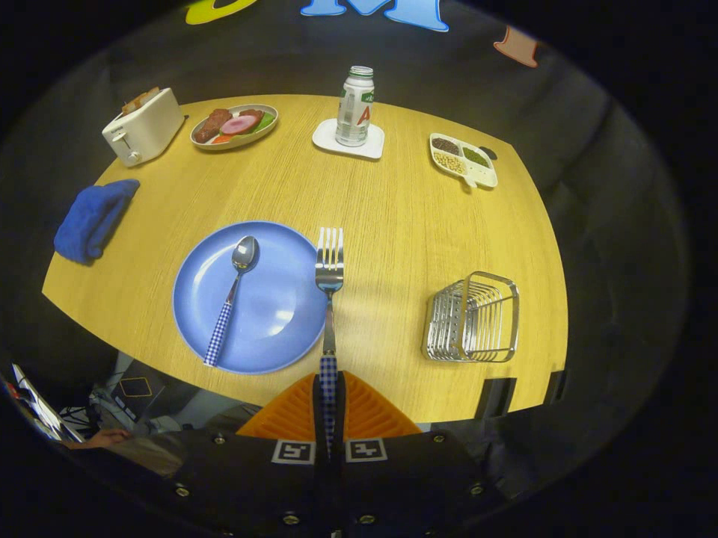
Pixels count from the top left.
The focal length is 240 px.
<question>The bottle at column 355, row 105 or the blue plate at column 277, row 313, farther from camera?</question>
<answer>the bottle</answer>
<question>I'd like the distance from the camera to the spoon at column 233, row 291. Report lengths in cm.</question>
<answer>around 26.8cm</answer>
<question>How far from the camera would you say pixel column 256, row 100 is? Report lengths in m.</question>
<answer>around 0.487m</answer>
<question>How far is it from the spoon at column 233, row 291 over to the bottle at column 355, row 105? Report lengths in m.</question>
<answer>around 0.380m</answer>
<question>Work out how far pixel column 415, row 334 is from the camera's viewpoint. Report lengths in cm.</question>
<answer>around 29.7cm</answer>
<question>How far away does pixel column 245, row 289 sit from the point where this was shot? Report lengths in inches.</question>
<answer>around 11.0in</answer>
